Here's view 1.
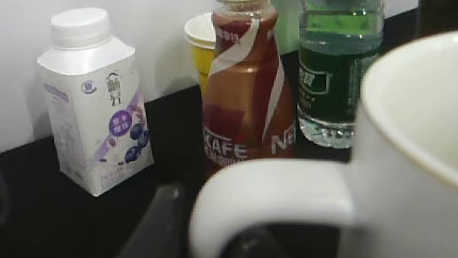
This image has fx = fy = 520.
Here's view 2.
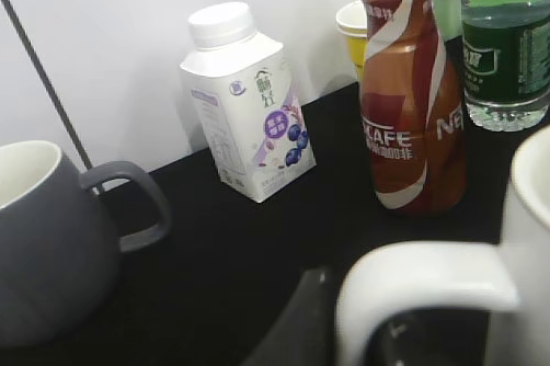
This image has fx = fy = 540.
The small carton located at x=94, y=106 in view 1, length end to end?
About 0.125 m
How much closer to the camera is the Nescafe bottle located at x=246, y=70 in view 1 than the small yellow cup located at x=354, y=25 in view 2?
0.103 m
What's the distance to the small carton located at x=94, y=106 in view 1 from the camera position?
About 0.340 m
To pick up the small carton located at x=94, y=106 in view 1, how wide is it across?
About 0.066 m
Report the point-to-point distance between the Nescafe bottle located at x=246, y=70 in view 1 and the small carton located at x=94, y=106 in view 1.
About 0.110 m
